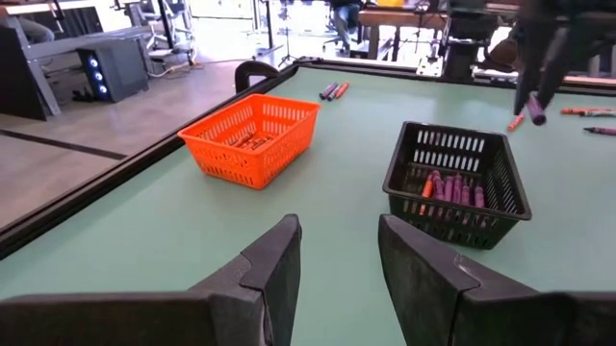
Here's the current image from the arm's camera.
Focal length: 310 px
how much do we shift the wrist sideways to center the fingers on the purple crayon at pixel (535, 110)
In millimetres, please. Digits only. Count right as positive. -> 196
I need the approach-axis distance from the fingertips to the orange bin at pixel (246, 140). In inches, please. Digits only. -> 14.1
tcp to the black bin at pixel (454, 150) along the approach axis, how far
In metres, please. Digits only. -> 0.280
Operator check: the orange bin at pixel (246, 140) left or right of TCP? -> left
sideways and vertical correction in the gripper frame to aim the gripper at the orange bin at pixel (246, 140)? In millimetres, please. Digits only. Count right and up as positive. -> (-107, -55)
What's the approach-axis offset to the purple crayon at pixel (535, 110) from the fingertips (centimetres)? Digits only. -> 19.2
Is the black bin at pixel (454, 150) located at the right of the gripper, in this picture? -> yes
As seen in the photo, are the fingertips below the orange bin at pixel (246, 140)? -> yes
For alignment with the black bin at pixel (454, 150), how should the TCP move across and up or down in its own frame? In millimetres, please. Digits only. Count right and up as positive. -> (169, -48)
